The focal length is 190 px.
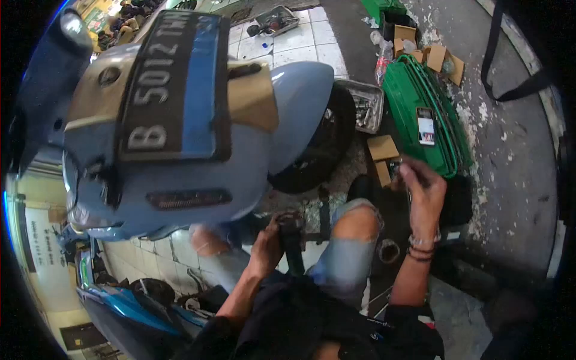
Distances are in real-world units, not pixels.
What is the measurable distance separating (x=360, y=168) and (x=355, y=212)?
55.5cm

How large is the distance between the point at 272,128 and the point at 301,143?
141 mm

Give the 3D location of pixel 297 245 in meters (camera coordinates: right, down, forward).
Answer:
(0.016, 0.135, 0.352)

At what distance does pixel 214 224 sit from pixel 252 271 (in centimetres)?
22.1

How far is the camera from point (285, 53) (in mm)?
1073

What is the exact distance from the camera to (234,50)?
1.21m

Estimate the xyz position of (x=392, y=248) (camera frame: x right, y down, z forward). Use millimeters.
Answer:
(482, 330, 723)

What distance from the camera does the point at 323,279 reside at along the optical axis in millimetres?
436

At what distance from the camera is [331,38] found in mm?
989

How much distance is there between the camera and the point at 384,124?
2.841 ft

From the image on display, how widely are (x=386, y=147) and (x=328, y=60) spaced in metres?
0.66

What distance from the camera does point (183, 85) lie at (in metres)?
0.17

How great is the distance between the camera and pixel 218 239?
18.41 inches

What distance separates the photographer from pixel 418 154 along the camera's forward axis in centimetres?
63.8

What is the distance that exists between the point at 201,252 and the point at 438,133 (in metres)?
0.97

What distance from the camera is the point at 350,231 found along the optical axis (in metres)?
0.35

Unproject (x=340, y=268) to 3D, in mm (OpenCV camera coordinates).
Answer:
(117, 206, 375)

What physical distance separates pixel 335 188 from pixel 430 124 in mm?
546
